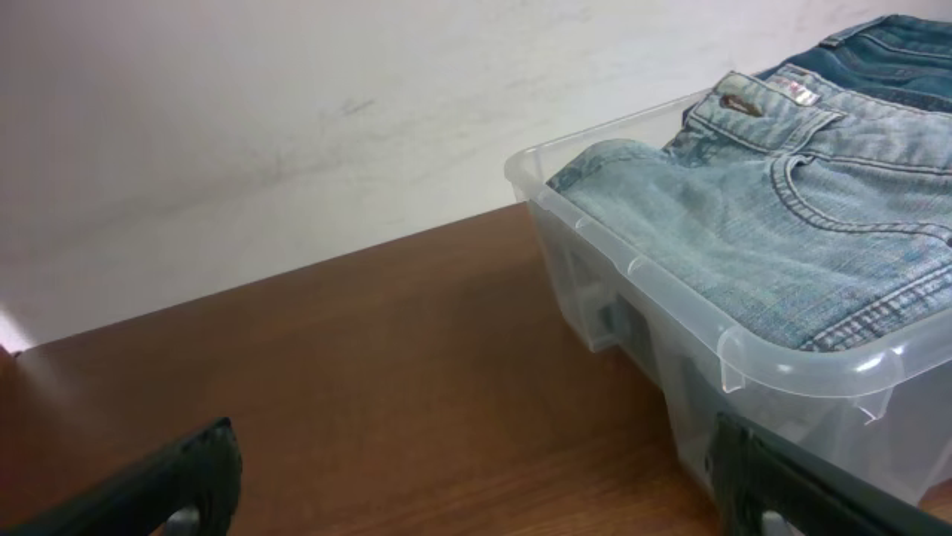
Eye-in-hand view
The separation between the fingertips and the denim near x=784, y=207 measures 23 cm.
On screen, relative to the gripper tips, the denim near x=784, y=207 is higher.
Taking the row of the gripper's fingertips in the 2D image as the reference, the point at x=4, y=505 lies below it.
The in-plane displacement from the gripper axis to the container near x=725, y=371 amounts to 9 cm right and 4 cm down.
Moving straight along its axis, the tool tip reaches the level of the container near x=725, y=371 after 7 cm.
